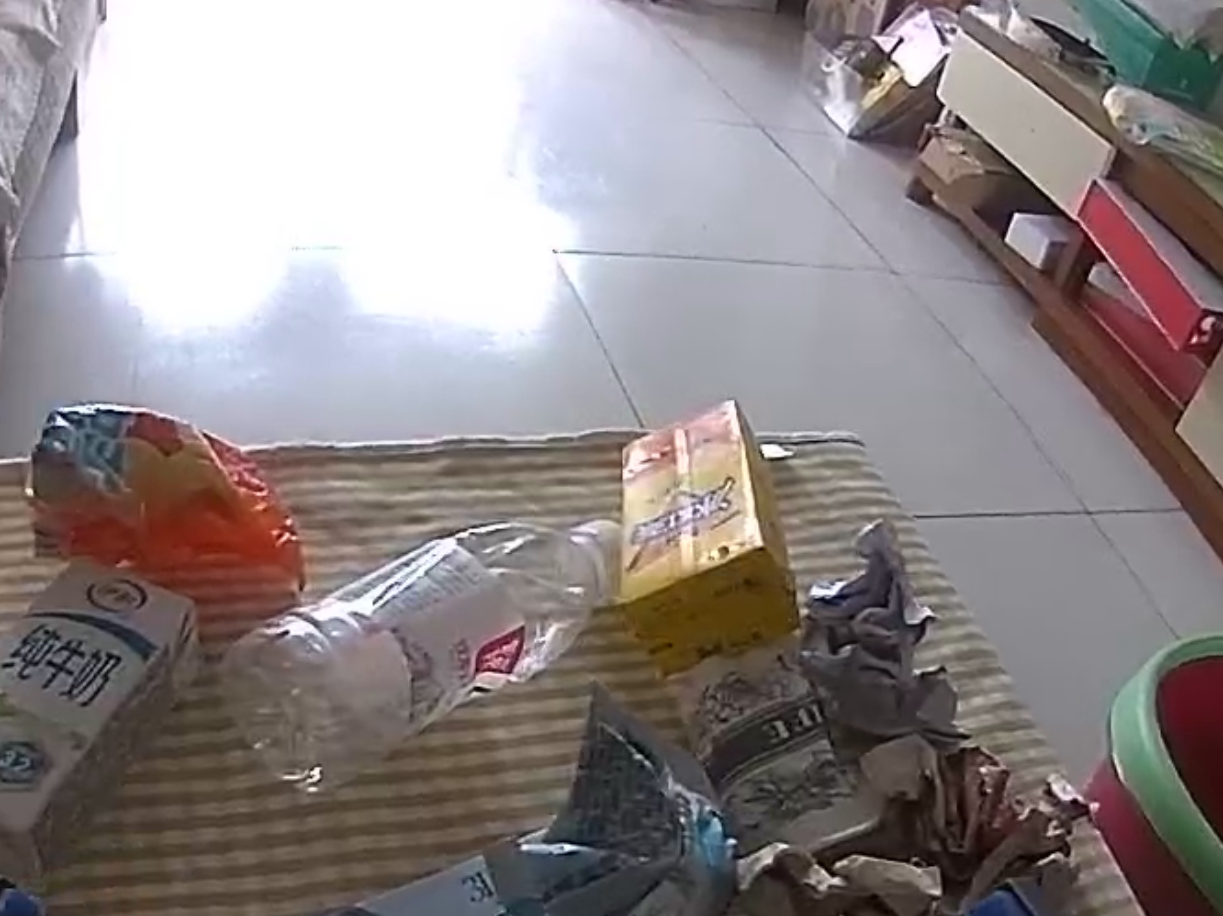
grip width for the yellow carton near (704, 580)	59 mm
